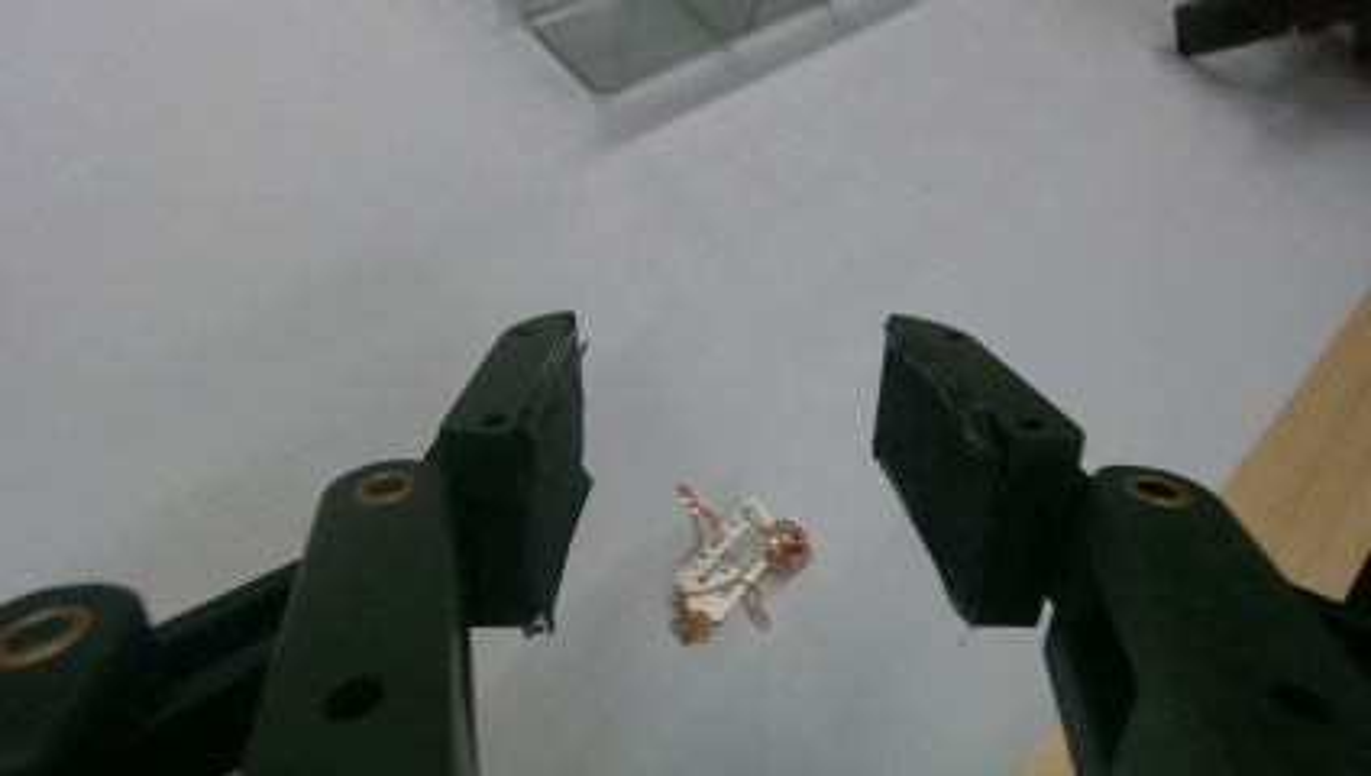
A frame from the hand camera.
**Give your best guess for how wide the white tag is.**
1.6 cm

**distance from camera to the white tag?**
17.3 cm

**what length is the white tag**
3.1 cm

